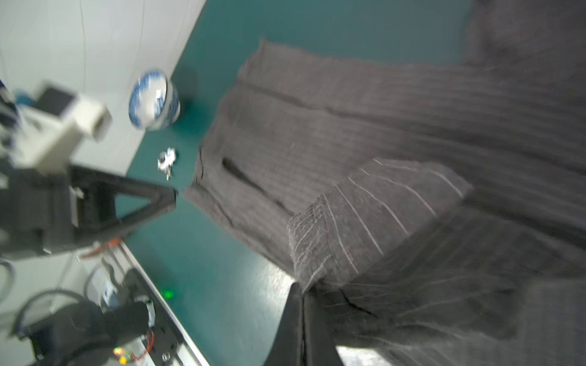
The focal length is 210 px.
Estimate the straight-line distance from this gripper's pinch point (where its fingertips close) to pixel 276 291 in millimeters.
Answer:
252

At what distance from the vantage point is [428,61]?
11.18 inches

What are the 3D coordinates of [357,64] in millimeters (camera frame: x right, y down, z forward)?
(99, -168, 323)

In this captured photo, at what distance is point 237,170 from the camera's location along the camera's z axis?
0.381m

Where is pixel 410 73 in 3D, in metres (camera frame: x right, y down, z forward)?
(0.165, -0.140, 0.291)

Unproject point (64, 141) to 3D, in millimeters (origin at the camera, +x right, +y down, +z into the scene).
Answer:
(-193, -29, 172)

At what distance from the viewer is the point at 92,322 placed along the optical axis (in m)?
0.305

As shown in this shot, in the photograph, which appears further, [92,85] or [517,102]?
[92,85]

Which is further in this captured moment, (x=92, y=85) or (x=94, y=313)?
(x=92, y=85)

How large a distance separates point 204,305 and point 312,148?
1.059 ft

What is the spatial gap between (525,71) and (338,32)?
0.251 meters

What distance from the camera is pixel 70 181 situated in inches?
6.34

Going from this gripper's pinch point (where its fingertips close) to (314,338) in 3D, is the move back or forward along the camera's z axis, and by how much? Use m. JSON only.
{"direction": "back", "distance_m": 0.031}

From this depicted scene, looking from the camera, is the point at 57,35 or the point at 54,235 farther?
the point at 57,35

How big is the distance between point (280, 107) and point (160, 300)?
16.69 inches

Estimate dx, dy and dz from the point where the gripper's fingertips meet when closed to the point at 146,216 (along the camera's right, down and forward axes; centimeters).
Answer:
(-13.5, -1.7, 9.5)

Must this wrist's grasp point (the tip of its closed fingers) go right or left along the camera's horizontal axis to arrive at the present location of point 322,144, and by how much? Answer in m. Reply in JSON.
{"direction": "right", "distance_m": 0.046}

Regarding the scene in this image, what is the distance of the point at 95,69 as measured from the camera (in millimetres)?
418

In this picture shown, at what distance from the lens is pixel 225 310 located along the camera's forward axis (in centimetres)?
34.9

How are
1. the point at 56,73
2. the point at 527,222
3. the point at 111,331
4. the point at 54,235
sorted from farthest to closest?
1. the point at 56,73
2. the point at 111,331
3. the point at 527,222
4. the point at 54,235

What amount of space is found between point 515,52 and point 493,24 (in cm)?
4.5

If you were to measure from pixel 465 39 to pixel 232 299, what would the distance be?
497 mm

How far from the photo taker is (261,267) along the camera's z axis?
0.334 m

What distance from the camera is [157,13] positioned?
446 mm

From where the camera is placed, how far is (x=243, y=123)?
39.2cm

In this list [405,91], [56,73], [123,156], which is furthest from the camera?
[123,156]

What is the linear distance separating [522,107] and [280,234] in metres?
0.340
